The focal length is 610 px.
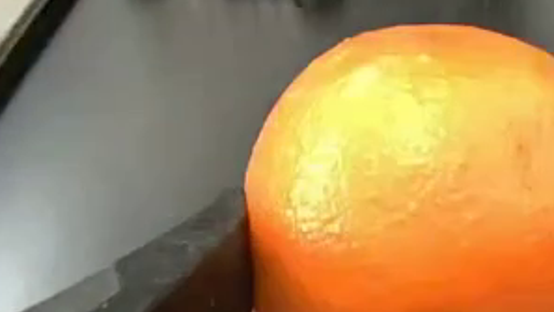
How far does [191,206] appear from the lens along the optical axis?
0.427 metres

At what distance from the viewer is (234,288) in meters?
0.093

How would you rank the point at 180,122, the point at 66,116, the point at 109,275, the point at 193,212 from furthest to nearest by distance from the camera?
the point at 66,116, the point at 180,122, the point at 193,212, the point at 109,275

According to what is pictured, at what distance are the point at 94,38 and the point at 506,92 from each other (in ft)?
1.775

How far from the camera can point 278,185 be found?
94 mm

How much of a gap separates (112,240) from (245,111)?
0.125 meters

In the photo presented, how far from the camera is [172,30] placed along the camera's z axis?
1.779 ft

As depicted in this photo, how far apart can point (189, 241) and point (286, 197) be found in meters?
0.015

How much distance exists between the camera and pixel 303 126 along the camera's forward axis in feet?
0.308

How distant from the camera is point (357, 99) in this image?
90 mm

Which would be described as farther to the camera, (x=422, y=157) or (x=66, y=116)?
(x=66, y=116)

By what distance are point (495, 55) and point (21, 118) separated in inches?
20.66

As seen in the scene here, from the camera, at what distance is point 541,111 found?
0.275ft

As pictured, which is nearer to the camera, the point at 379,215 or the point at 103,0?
the point at 379,215

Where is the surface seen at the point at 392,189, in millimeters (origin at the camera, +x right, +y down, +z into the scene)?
(16, 5, 82)

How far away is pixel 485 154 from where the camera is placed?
0.266 ft

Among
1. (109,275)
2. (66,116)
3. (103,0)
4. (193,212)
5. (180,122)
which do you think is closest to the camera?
(109,275)

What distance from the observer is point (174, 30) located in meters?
0.541

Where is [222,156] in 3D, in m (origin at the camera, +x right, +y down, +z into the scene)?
(-0.036, -0.001, 0.439)

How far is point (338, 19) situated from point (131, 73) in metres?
0.182

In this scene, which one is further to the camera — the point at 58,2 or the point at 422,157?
the point at 58,2

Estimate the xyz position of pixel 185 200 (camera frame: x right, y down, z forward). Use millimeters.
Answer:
(-60, 30, 432)
